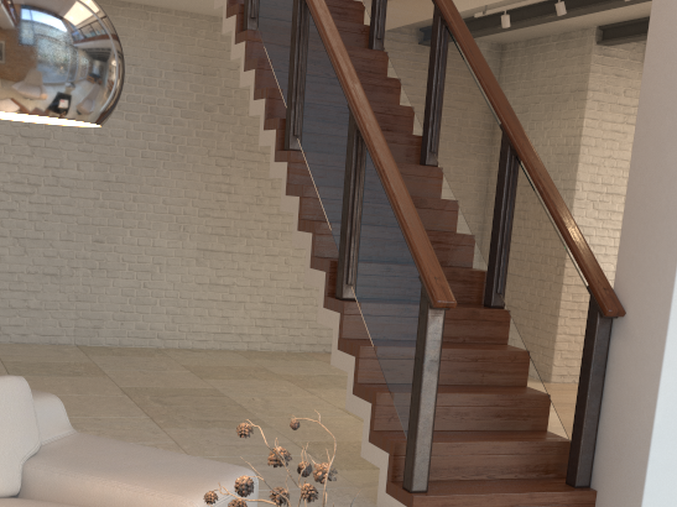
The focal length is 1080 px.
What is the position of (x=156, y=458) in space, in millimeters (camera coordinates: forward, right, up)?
(3626, -618, -686)

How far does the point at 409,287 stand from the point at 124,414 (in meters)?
2.58

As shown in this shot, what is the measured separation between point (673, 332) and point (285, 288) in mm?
5867

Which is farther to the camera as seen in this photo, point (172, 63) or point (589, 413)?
point (172, 63)

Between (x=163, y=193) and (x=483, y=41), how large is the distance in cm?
342

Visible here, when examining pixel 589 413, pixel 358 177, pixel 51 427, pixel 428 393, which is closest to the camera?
pixel 51 427

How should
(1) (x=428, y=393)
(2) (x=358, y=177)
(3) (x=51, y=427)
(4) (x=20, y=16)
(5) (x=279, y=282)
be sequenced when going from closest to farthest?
1. (4) (x=20, y=16)
2. (3) (x=51, y=427)
3. (1) (x=428, y=393)
4. (2) (x=358, y=177)
5. (5) (x=279, y=282)

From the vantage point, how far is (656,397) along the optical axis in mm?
4751

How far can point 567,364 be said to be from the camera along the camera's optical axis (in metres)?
5.33

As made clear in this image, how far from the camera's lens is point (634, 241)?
5021 mm

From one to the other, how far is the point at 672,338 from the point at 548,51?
228 inches

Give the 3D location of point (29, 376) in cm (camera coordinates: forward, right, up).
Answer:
(789, -223, -89)

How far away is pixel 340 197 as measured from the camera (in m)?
5.88

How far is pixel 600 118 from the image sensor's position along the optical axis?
9.55m

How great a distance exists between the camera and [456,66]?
6.70 meters

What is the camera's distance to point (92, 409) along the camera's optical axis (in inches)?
270

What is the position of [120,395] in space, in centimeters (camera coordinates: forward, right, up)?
(745, -149, -97)

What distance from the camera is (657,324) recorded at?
4.80 metres

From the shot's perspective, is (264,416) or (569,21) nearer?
(264,416)

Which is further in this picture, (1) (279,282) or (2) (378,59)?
(1) (279,282)

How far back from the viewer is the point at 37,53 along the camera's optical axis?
67.3 inches

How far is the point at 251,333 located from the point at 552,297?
505 cm

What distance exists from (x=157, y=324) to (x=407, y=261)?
5208 millimetres
